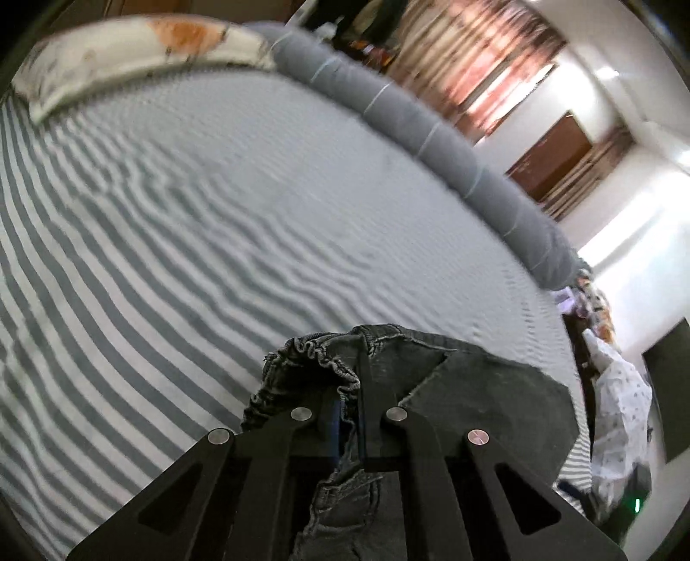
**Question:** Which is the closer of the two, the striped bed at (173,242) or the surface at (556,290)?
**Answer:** the striped bed at (173,242)

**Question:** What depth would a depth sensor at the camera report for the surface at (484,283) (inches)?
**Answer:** 16.8 inches

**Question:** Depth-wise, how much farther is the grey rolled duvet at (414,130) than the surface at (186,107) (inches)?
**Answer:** 14.4 inches

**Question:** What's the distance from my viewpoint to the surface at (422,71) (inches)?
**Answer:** 81.7 inches

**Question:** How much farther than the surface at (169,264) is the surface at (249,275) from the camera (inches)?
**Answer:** 1.3 inches

